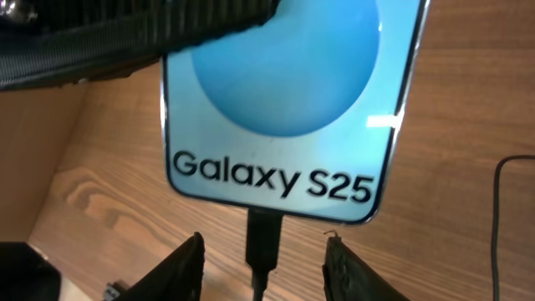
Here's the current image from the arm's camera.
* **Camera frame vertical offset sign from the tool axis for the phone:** Up.
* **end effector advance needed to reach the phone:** 5 millimeters.
